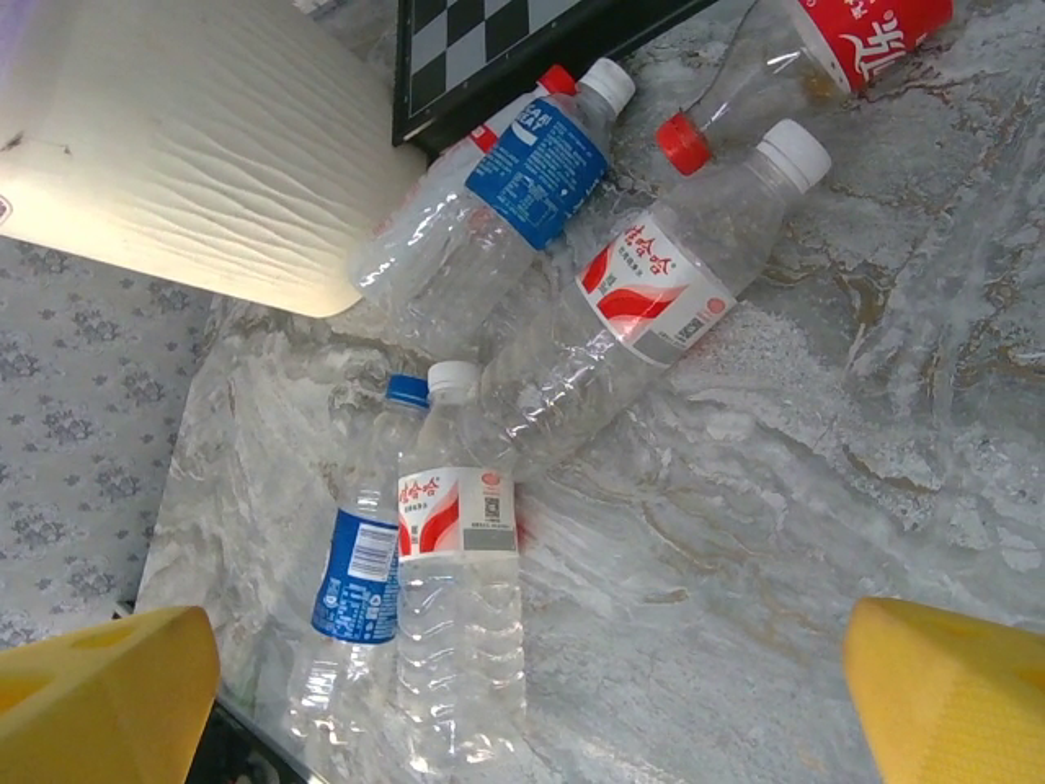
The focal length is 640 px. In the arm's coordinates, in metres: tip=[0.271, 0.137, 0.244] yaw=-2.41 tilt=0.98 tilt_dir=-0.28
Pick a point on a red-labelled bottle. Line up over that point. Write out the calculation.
Red-labelled bottle: pixel (800, 56)
Spot straight below the gripper: (880, 616)
Error right in the picture ≈ 0.023 m, after correcting for the viewing angle (in raw pixels, the point is left of the landing spot)
Error up in the picture ≈ 0.240 m
Picture right, in the arm's axes = (cos(yaw), sin(yaw)) = (cos(-2.41), sin(-2.41)) = (-0.744, -0.668)
Picture up, in the arm's axes = (-sin(yaw), cos(yaw)) = (0.668, -0.744)
Move = error right × picture right + error up × picture up = 0.023 × (-0.744, -0.668) + 0.240 × (0.668, -0.744) = (0.143, -0.194) m
Goal = tip + move = (0.271, 0.137) + (0.143, -0.194) = (0.414, -0.057) m
Distance to move = √(0.143² + (-0.194)²) = 0.241 m
Already lined up (within 0.02 m)? 0.241 ≥ 0.02, so no
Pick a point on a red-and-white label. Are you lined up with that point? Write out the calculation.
Red-and-white label: pixel (658, 301)
Spot straight below the gripper: (880, 616)
Error right in the picture ≈ -0.054 m
Error up in the picture ≈ 0.139 m
Picture right, in the arm's axes = (cos(yaw), sin(yaw)) = (cos(-2.41), sin(-2.41)) = (-0.744, -0.668)
Picture up, in the arm's axes = (-sin(yaw), cos(yaw)) = (0.668, -0.744)
Move = error right × picture right + error up × picture up = -0.054 × (-0.744, -0.668) + 0.139 × (0.668, -0.744) = (0.133, -0.067) m
Goal = tip + move = (0.271, 0.137) + (0.133, -0.067) = (0.404, 0.070) m
Distance to move = √(0.133² + (-0.067)²) = 0.149 m
Lined up (within 0.02 m)? 0.149 ≥ 0.02, so no
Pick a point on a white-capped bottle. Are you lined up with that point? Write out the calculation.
White-capped bottle: pixel (462, 685)
Spot straight below the gripper: (880, 616)
Error right in the picture ≈ -0.205 m
Error up in the picture ≈ -0.032 m
Picture right, in the arm's axes = (cos(yaw), sin(yaw)) = (cos(-2.41), sin(-2.41)) = (-0.744, -0.668)
Picture up, in the arm's axes = (-sin(yaw), cos(yaw)) = (0.668, -0.744)
Move = error right × picture right + error up × picture up = -0.205 × (-0.744, -0.668) + (-0.032) × (0.668, -0.744) = (0.131, 0.161) m
Goal = tip + move = (0.271, 0.137) + (0.131, 0.161) = (0.402, 0.298) m
Distance to move = √(0.131² + 0.161²) = 0.208 m
Lined up (within 0.02 m)? 0.208 ≥ 0.02, so no
